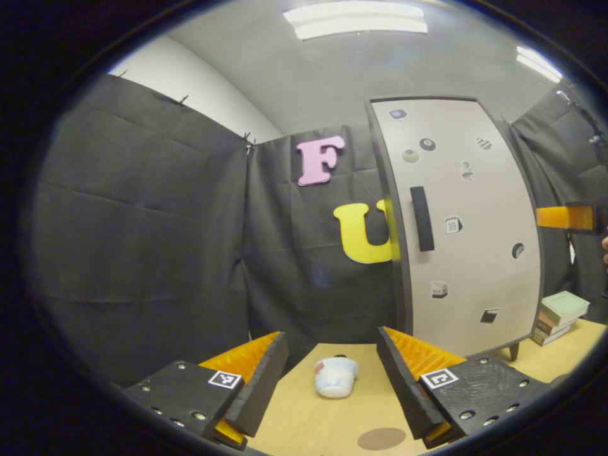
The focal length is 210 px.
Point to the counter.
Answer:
[307,418]

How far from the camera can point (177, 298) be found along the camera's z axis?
2.762 ft

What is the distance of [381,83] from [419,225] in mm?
2615

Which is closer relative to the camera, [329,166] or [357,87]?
[329,166]

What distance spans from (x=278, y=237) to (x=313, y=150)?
0.81 m

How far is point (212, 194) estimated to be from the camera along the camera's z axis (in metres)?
1.25

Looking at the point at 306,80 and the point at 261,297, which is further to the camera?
the point at 306,80

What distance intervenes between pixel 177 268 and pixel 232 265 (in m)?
0.42

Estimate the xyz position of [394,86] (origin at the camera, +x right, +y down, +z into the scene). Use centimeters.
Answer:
(110.7, -215.7, 183.9)

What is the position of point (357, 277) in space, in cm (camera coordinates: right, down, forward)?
(31.2, 33.6, 113.1)

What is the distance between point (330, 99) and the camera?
2.29m

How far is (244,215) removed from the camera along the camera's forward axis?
1.43m

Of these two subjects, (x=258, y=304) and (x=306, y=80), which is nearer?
(x=258, y=304)

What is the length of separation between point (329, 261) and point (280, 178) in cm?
77.4

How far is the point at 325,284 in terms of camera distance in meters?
1.18

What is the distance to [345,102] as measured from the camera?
7.584 feet

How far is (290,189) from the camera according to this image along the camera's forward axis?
142.1cm

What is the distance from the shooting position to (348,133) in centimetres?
144.5
